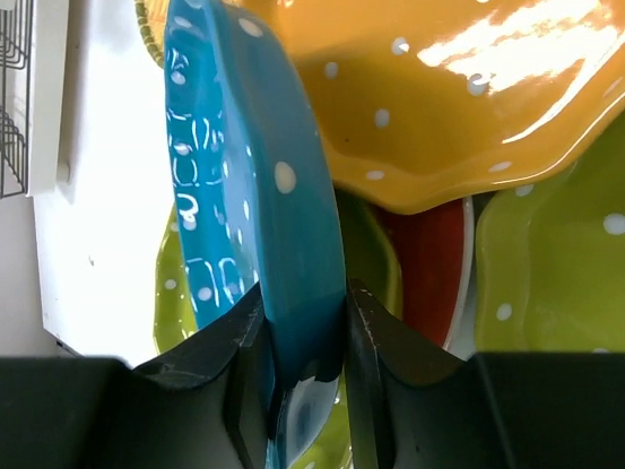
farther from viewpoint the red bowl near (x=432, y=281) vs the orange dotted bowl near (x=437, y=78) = red bowl
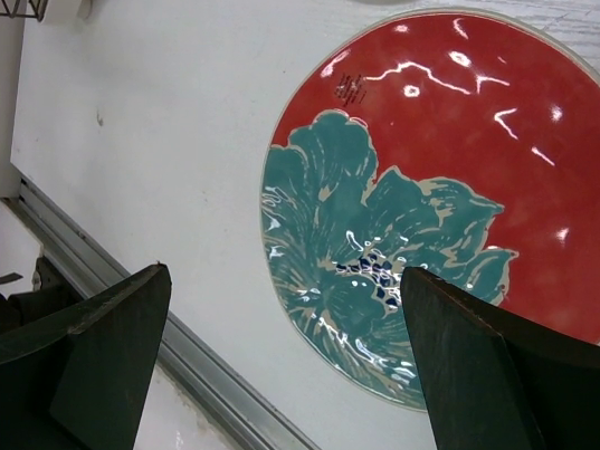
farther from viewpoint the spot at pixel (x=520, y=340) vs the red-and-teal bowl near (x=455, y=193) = red-and-teal bowl near (x=455, y=193)
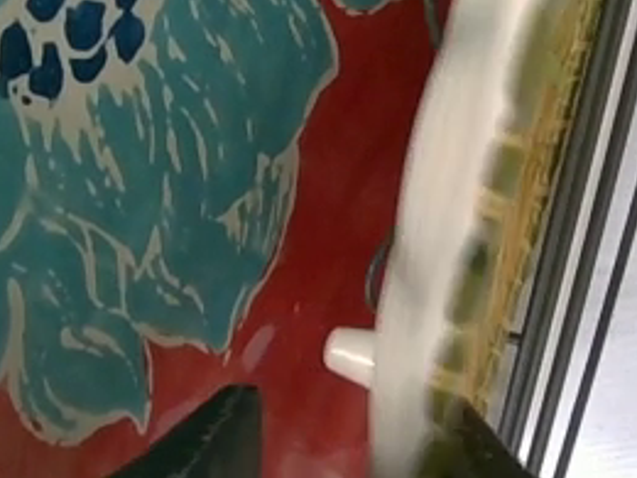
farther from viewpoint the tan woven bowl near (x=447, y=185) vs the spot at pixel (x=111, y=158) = spot at pixel (x=111, y=158)
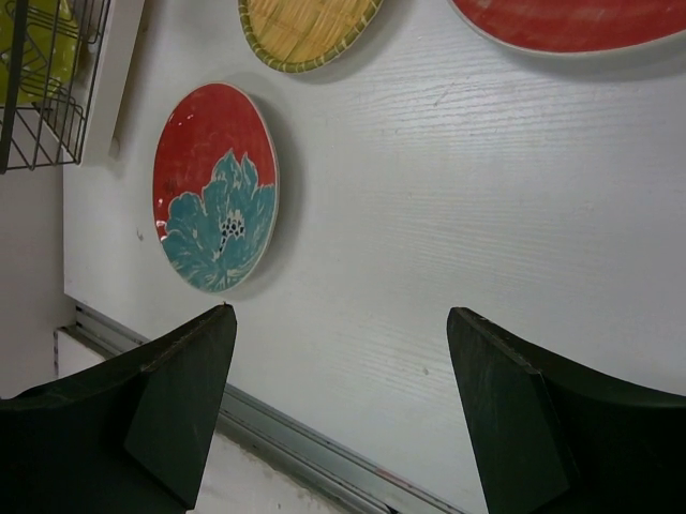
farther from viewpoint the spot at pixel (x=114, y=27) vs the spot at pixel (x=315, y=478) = spot at pixel (x=114, y=27)
